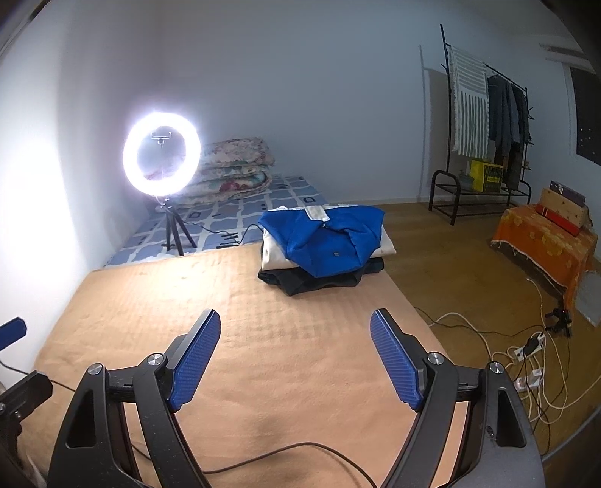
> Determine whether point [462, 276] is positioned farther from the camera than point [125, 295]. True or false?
True
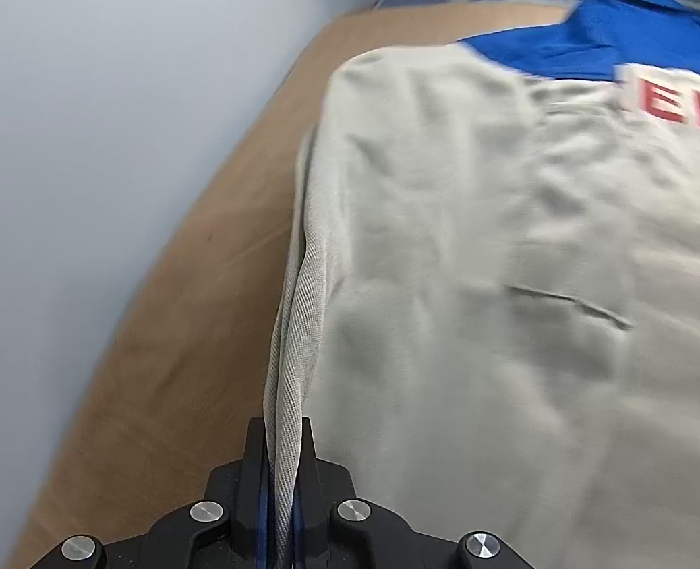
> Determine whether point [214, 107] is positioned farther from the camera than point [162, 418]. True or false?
True
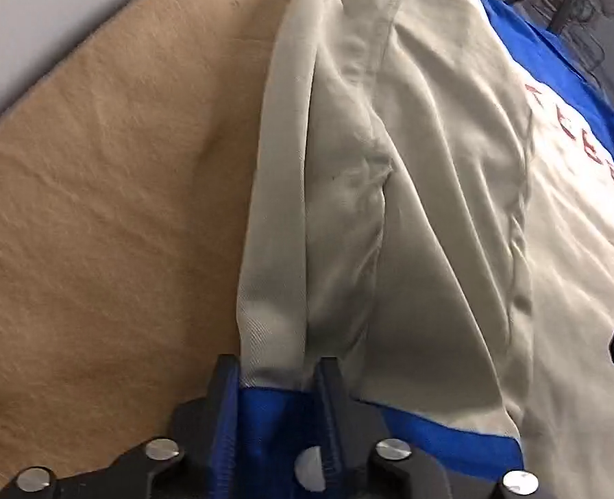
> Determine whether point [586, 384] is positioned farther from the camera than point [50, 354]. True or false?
True
